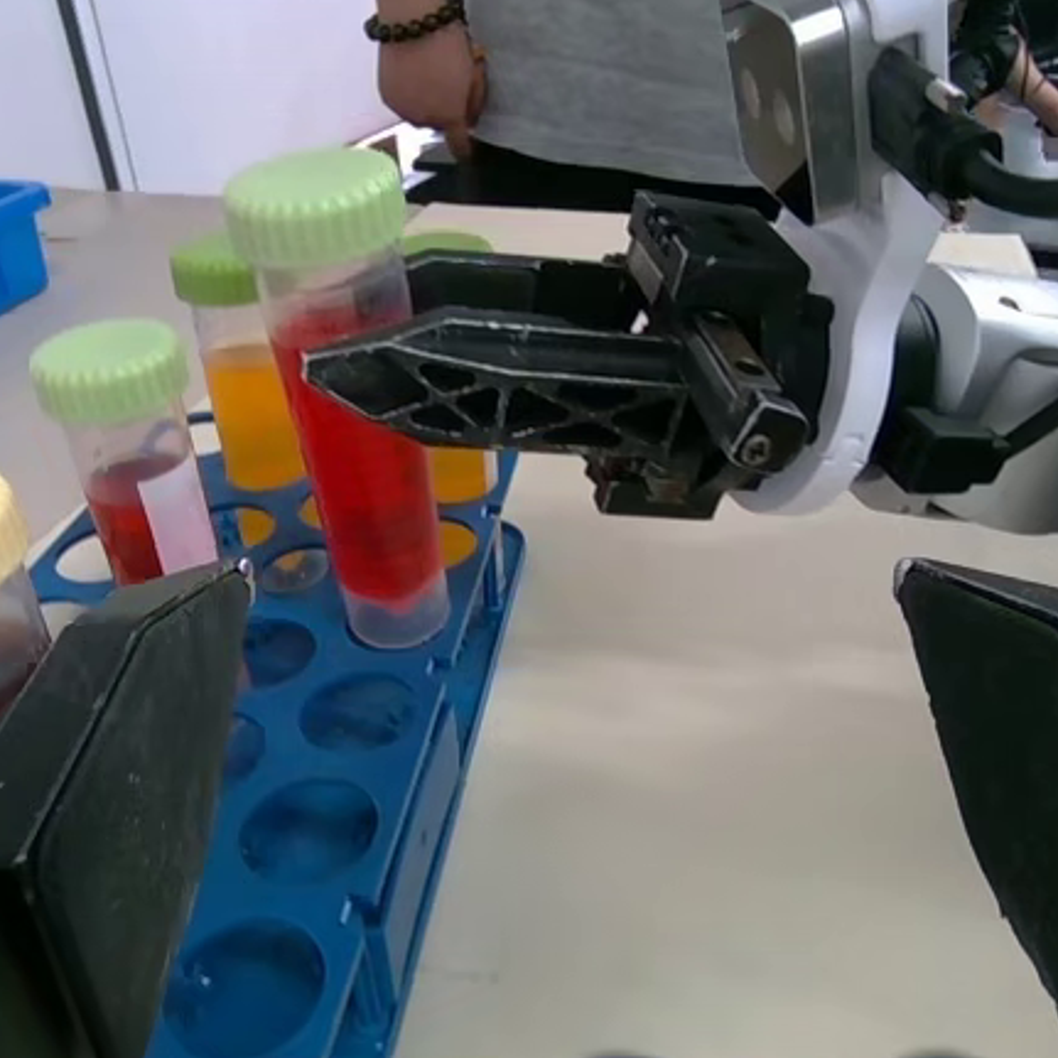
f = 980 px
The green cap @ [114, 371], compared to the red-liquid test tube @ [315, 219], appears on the left side in the image.
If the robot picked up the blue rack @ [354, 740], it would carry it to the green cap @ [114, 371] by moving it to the left in the frame.
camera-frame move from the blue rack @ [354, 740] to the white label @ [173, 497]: 45 millimetres left, 58 millimetres up and 6 millimetres forward
